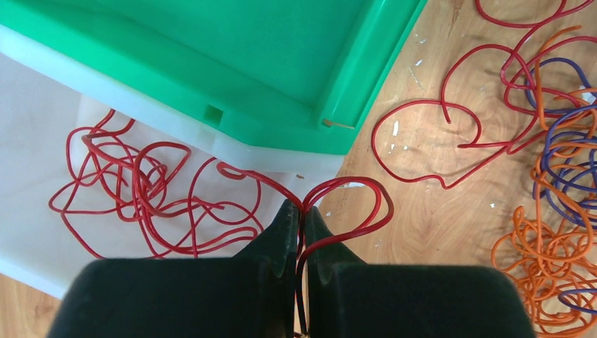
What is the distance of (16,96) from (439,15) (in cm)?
23.7

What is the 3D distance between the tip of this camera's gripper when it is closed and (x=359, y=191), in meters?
0.06

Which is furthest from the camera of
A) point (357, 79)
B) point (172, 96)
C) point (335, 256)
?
point (357, 79)

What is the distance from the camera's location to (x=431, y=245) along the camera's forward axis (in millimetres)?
202

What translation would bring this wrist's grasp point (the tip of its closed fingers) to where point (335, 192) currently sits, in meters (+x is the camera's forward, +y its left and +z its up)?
(0.049, -0.021, 0.005)

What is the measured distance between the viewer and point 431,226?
7.78 inches

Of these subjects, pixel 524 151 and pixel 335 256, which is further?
pixel 524 151

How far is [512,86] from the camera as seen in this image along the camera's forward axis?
163mm

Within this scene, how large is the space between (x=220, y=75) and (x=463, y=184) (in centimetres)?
15.5

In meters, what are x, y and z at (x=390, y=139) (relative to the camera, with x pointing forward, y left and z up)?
(0.183, -0.052, 0.020)

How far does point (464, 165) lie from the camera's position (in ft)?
0.60

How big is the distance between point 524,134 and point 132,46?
20.4cm

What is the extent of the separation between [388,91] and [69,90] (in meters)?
0.20

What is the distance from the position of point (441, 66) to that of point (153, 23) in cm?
16.5

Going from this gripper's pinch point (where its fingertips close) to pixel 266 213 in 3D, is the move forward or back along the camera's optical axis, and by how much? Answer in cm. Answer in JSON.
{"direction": "forward", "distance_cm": 5.7}

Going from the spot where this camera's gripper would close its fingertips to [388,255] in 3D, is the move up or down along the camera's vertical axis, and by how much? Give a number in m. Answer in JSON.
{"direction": "down", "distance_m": 0.039}

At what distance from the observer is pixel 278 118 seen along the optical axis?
0.413 ft

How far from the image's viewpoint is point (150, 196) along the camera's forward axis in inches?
8.17

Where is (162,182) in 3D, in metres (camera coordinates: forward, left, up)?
(0.206, 0.096, -0.007)

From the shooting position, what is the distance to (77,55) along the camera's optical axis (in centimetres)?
10.9

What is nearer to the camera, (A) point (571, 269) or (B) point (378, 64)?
(B) point (378, 64)

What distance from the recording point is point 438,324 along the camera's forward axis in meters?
0.03

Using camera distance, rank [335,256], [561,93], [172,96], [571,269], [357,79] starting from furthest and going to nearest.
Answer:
[571,269] > [561,93] > [357,79] > [172,96] > [335,256]

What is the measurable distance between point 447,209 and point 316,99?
0.354 ft

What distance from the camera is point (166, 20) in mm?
173

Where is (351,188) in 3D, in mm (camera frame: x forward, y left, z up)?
(196, -31, -10)
